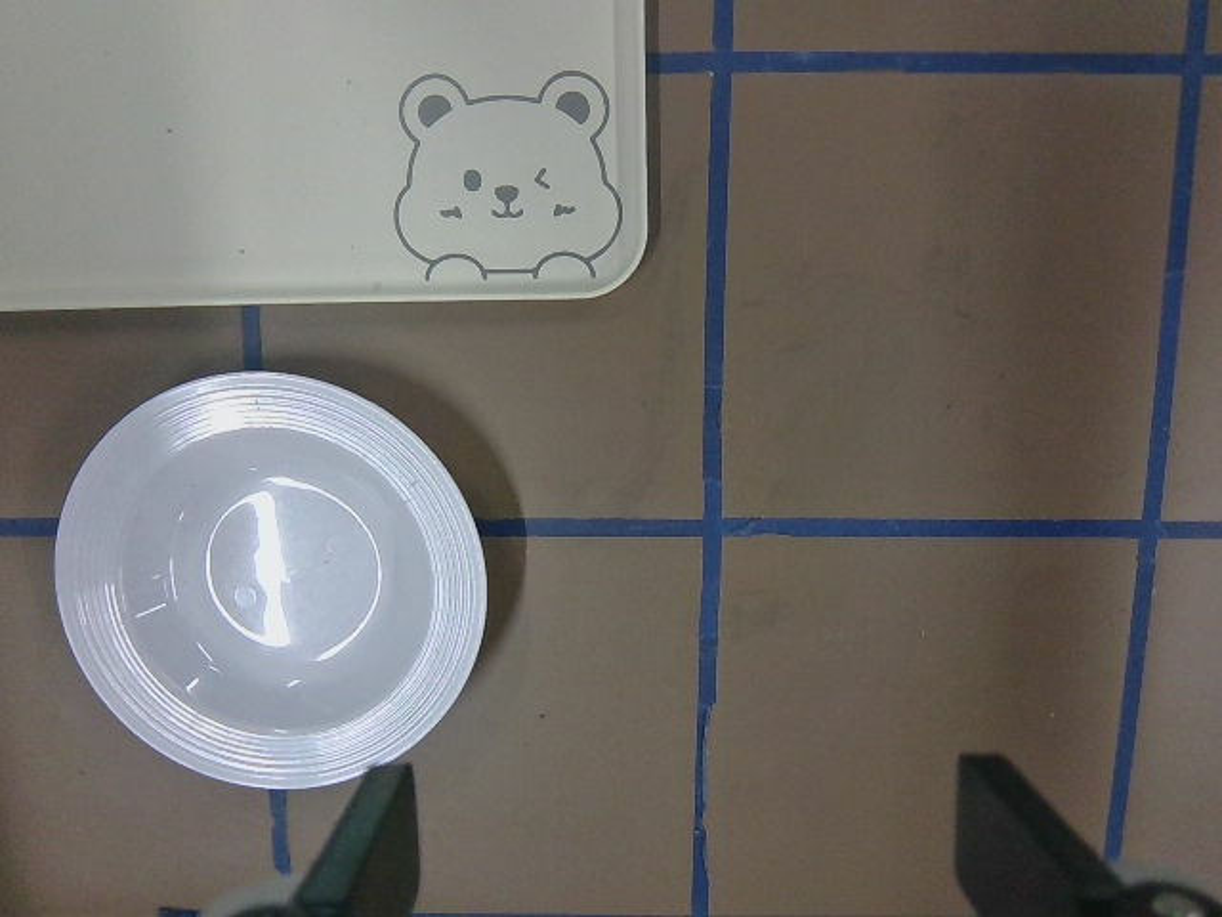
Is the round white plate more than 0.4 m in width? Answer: no
